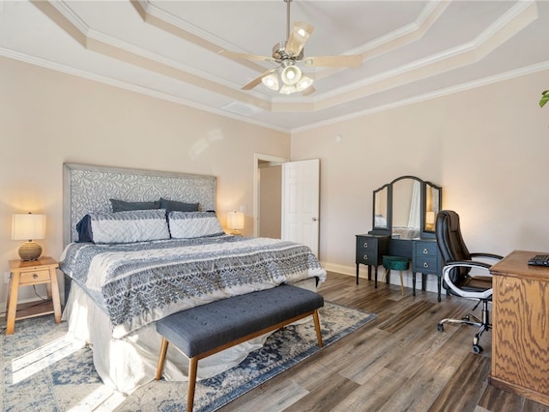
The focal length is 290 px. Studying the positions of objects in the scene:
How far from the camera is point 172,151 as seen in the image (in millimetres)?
4149

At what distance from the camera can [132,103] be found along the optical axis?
148 inches

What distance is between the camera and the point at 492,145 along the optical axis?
3.63 metres

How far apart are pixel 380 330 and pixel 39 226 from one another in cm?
344

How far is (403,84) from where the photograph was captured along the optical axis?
12.4 feet

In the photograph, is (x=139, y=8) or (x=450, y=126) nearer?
(x=139, y=8)

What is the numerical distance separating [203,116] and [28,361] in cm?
361

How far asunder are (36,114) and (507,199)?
17.9ft

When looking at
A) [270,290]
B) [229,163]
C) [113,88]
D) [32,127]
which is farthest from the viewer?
[229,163]

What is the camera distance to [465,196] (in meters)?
3.83

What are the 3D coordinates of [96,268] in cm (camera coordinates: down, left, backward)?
(47, 136, -214)

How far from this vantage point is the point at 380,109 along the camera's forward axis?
4614mm

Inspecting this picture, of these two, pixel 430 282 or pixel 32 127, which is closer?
pixel 32 127

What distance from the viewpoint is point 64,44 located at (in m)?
2.75

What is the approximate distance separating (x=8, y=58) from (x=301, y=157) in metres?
4.41

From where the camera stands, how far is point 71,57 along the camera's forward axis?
9.87ft

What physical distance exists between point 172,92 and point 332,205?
318 cm

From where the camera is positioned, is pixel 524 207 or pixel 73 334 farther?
pixel 524 207

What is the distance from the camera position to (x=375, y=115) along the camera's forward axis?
15.4 ft

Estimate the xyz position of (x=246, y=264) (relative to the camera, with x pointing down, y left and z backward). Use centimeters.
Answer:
(50, 24, -244)

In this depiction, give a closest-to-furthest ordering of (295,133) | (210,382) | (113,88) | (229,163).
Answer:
(210,382) < (113,88) < (229,163) < (295,133)

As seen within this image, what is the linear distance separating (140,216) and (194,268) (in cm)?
152

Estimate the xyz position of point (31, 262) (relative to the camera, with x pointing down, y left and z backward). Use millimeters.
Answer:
(550, 2366, -2708)
